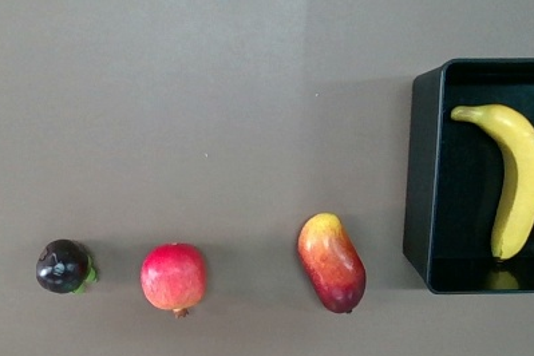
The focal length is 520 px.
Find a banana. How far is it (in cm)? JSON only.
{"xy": [515, 135], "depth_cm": 57.7}
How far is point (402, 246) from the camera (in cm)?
63.9
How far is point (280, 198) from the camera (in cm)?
62.7
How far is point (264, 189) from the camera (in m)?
0.62
